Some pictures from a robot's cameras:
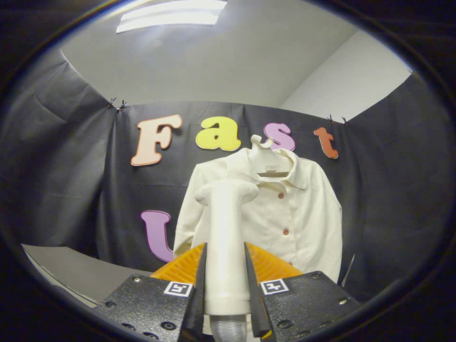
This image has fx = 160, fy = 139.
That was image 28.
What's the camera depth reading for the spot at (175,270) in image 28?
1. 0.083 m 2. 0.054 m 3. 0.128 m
1.
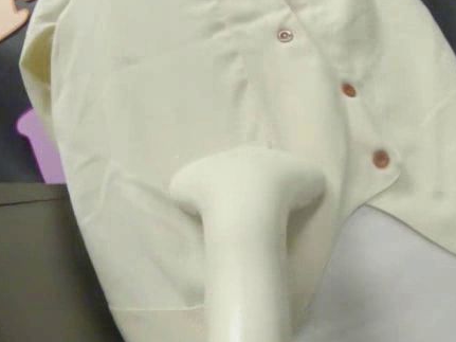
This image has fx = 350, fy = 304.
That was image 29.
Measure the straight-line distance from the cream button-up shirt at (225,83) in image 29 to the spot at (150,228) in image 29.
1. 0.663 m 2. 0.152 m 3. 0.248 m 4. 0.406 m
2.
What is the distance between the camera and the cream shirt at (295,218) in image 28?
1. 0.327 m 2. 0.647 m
1.
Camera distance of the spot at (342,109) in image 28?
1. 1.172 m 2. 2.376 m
1.
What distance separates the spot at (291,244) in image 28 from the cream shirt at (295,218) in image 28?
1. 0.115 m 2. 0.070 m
2.
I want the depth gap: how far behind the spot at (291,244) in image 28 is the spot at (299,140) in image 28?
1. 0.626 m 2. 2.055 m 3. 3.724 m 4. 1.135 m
1.
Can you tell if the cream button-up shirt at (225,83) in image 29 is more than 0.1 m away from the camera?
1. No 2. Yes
2.
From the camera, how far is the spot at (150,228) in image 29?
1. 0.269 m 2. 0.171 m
1.
